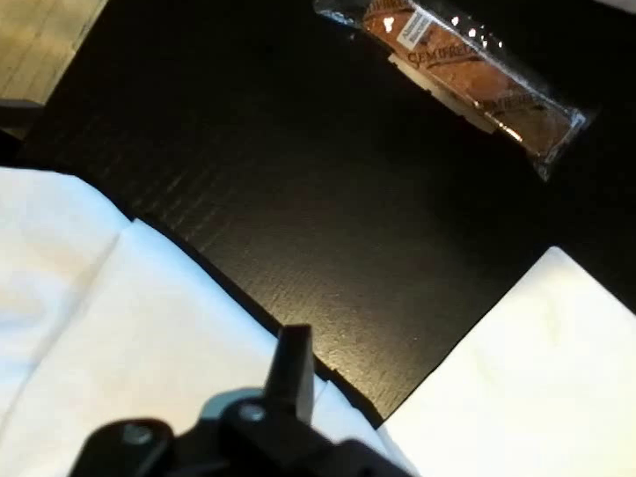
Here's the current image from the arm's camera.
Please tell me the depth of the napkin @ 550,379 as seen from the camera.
35.9 cm
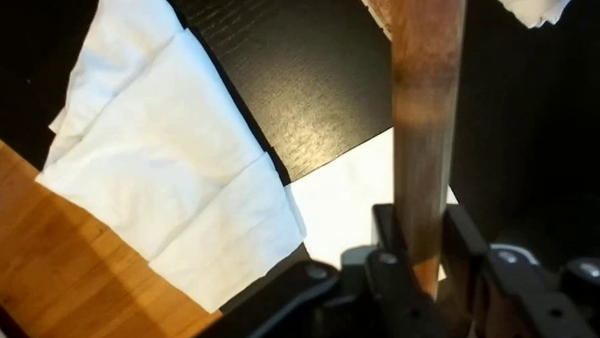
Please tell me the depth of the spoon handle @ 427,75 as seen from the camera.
13.6 cm
